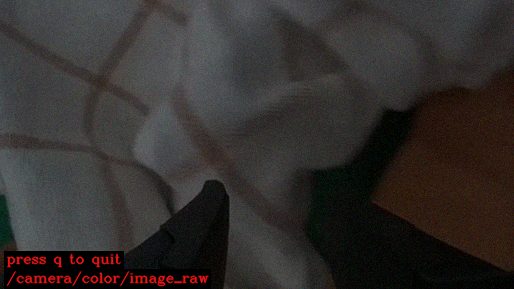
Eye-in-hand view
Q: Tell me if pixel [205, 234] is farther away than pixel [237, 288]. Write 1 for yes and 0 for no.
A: 0
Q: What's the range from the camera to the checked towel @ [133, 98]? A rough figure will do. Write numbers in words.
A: nineteen centimetres
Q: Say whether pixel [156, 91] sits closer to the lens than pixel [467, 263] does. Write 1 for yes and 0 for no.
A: 0
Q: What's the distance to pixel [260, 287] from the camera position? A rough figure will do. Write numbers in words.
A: sixteen centimetres
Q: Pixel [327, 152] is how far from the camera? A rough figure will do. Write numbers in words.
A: fourteen centimetres
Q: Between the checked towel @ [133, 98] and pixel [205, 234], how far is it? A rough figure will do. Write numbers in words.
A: thirteen centimetres
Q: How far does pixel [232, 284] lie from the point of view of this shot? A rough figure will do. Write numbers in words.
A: sixteen centimetres
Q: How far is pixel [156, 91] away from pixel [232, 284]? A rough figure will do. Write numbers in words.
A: ten centimetres
